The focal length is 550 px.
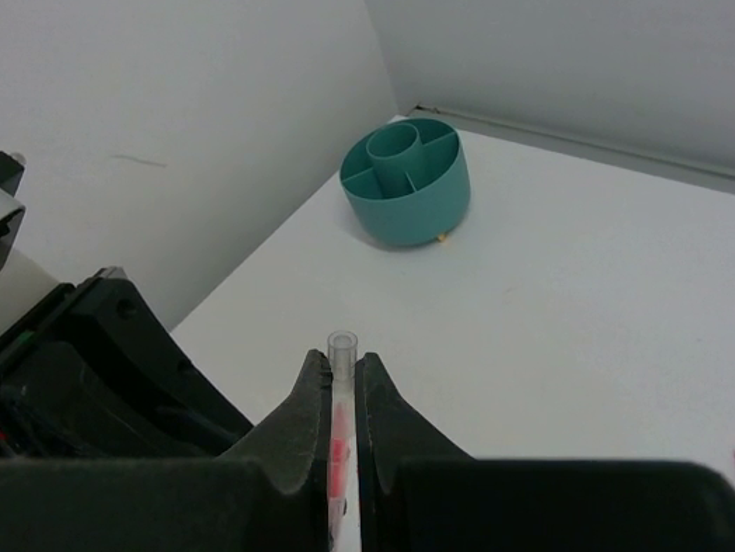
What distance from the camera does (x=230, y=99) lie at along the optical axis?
76.4 centimetres

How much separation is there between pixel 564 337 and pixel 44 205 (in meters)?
0.602

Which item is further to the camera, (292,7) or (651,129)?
(292,7)

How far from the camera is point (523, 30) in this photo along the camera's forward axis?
2.323ft

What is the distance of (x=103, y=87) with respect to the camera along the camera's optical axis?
2.107 feet

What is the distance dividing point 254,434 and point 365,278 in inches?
22.92

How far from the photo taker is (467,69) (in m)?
0.821

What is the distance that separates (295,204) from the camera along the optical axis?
914mm

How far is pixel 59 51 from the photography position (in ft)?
1.961

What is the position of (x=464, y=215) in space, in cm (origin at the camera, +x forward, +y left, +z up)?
(68.7, -12.0, 7.4)

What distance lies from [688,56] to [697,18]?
41mm

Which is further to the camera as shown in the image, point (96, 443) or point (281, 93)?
point (281, 93)

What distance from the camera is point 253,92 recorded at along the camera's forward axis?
78.6cm

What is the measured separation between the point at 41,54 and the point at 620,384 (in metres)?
0.676

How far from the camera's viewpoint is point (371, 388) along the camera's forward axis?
113 mm

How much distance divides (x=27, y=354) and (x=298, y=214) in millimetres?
635

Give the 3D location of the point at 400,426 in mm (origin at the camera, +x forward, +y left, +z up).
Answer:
(93, -5, -25)

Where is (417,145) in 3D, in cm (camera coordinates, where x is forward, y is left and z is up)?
(61.8, -5.5, 14.5)

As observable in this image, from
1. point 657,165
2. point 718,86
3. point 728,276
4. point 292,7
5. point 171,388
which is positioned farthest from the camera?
point 292,7

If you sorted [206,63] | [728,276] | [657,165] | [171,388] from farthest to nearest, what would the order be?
[206,63]
[657,165]
[728,276]
[171,388]

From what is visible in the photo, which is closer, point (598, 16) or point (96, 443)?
point (96, 443)

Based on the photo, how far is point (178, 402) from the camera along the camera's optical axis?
19.8cm
